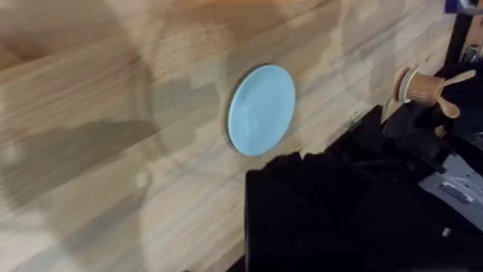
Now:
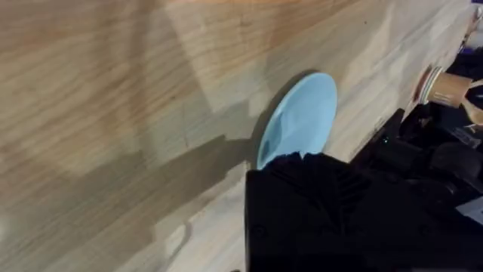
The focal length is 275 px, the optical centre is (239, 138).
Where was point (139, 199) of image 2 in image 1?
[146, 136]
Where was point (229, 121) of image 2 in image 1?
[204, 93]
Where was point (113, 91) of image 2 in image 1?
[131, 66]
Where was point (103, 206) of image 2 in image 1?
[124, 135]
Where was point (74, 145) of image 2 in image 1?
[110, 94]
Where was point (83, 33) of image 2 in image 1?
[116, 36]
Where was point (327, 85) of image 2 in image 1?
[281, 76]
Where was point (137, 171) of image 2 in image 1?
[144, 117]
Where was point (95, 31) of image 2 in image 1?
[122, 34]
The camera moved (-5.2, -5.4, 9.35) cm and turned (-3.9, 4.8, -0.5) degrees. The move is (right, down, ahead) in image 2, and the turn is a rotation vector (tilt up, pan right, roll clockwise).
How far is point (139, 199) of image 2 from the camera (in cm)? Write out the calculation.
Same point in image 1: (146, 136)
Lens distortion: small
With the camera's turn undone = (146, 136) rotated by (3.9, -4.8, 0.5) degrees = (119, 116)
Disparity in y = 116 - 199 = -83 px
Pixels from centre = 116 - 138 = -22 px
Depth = (focal length × move down - pixels from centre × move ahead) / disparity = (275 × (-5.4) - (-22) × 9.35) / (-83) = (-1485 - (-205.7)) / (-83) = -1279.3 / (-83) = 15.4 cm
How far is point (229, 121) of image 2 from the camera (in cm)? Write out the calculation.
Same point in image 1: (204, 93)
Lens distortion: small
With the camera's turn undone = (204, 93) rotated by (3.9, -4.8, 0.5) degrees = (180, 72)
Disparity in x = 180 - 229 = -49 px
Pixels from centre = 180 - 239 = -59 px
Depth = (focal length × move right - pixels from centre × move ahead) / disparity = (275 × (-5.2) - (-59) × 9.35) / (-49) = (-1430 - (-551.65)) / (-49) = -878.35 / (-49) = 17.9 cm
